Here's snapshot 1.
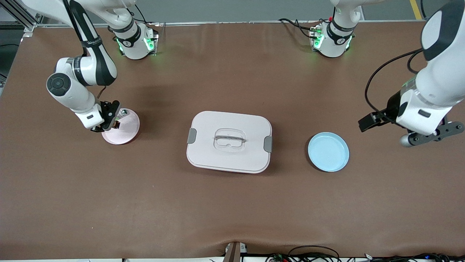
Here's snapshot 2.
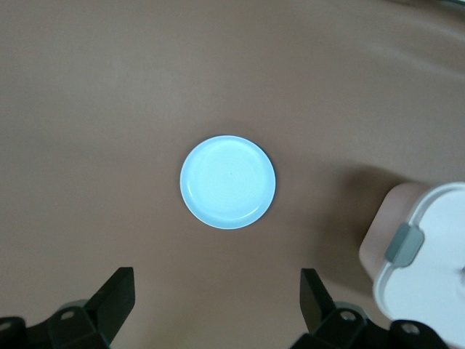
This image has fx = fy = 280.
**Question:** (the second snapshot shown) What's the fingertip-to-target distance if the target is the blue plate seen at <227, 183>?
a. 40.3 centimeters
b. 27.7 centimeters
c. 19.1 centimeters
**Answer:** a

